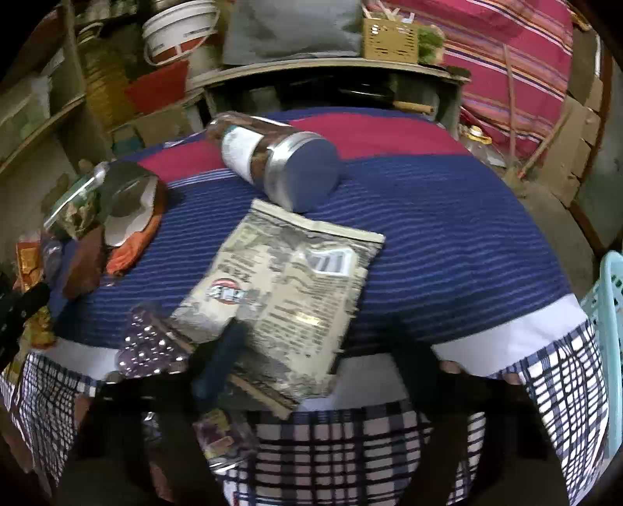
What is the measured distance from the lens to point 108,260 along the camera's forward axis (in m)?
0.157

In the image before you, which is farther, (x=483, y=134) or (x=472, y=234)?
(x=483, y=134)

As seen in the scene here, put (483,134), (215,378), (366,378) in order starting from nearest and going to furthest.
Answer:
(215,378), (366,378), (483,134)

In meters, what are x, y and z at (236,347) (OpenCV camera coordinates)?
(-0.030, 0.036, 0.086)

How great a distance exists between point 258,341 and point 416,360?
0.064m

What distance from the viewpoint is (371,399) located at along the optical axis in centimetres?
9.4

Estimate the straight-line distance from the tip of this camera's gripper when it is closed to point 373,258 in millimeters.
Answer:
51

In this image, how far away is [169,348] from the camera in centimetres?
10.6

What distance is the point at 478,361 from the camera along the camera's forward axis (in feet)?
0.305

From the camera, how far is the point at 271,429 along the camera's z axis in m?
0.088

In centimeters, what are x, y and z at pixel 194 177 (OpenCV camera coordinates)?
(-12.9, -8.5, 22.9)

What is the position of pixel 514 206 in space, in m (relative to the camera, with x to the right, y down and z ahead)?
(0.181, -0.044, 0.155)

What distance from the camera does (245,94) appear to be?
2.044 ft

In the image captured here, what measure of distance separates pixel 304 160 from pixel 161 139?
1.988ft

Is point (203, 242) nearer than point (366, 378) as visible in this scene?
No

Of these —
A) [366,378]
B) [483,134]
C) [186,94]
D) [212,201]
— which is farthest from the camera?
[483,134]

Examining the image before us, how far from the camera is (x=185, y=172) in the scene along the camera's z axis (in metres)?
0.237

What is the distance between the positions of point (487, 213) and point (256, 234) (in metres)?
0.174

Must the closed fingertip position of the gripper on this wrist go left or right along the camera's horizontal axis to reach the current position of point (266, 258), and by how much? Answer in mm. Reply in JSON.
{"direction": "left", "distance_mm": 26}

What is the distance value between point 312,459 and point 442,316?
97 millimetres

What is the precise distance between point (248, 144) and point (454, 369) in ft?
0.585

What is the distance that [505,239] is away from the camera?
0.134m

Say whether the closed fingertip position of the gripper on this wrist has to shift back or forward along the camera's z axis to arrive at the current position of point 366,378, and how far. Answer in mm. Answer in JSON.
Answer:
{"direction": "back", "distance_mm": 28}

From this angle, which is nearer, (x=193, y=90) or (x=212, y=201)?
(x=212, y=201)

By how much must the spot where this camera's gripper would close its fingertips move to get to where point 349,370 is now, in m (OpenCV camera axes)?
(0.017, 0.018, -0.025)

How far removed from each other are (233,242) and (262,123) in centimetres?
9.9

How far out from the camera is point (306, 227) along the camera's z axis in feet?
0.494
